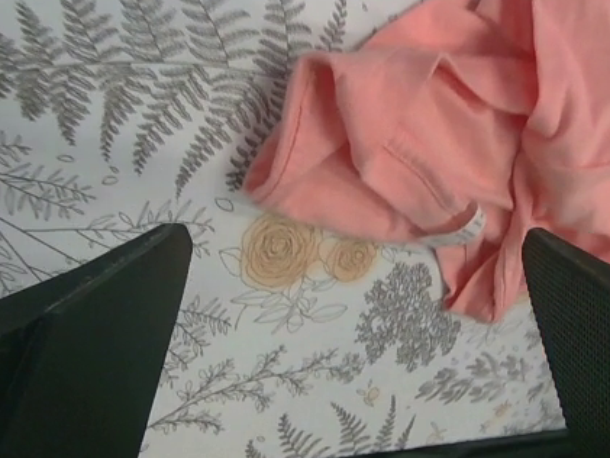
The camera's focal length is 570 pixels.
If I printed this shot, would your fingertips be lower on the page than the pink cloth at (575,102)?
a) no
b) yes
b

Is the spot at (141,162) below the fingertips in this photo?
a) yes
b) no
b

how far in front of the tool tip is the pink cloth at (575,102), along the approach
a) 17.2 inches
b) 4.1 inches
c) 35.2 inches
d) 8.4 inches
b

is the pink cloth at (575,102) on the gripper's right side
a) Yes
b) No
a

